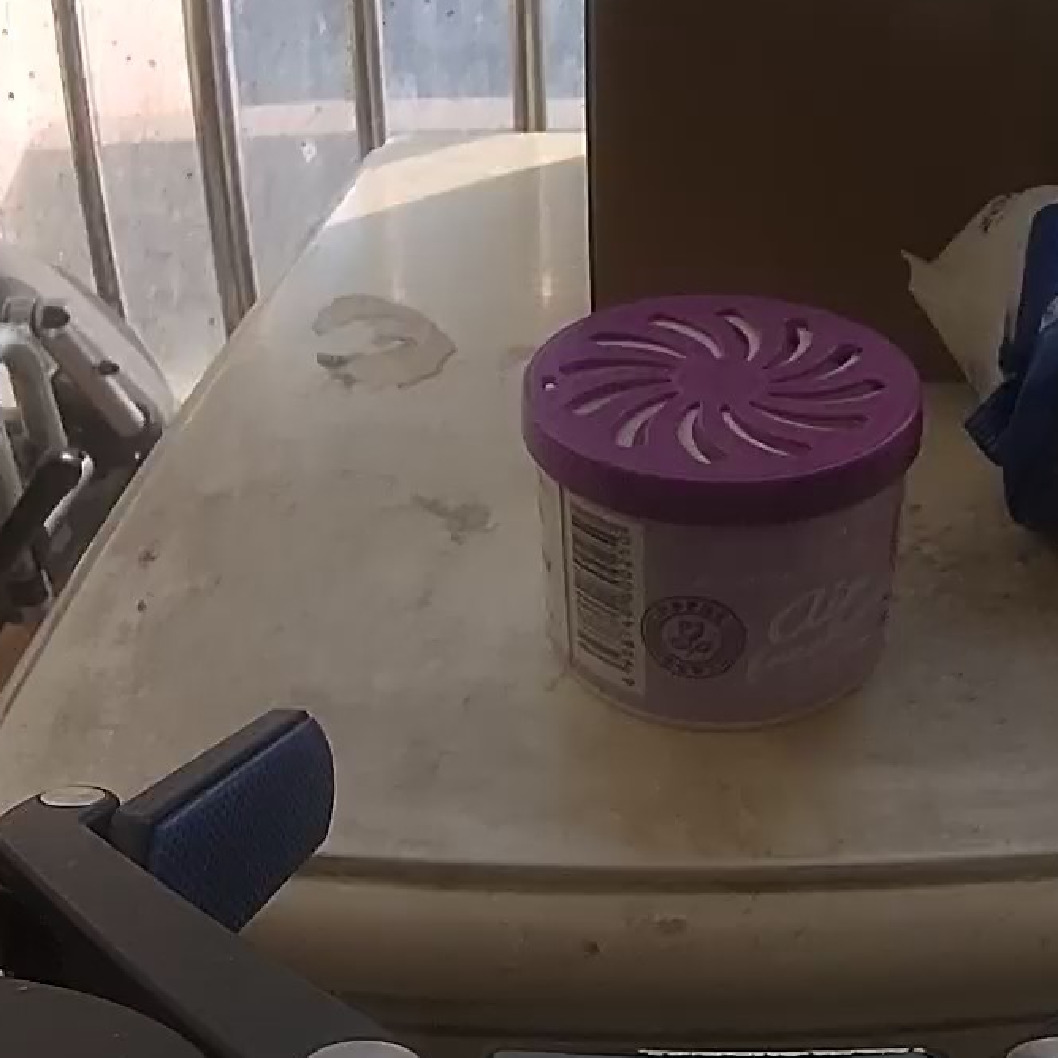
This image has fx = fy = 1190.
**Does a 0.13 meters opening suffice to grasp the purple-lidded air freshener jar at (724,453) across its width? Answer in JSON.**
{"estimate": true}

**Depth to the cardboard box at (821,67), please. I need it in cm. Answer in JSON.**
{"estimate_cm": 28}

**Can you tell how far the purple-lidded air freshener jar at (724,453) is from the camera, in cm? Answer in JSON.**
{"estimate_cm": 19}

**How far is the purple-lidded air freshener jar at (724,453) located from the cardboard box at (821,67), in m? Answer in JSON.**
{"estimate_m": 0.13}

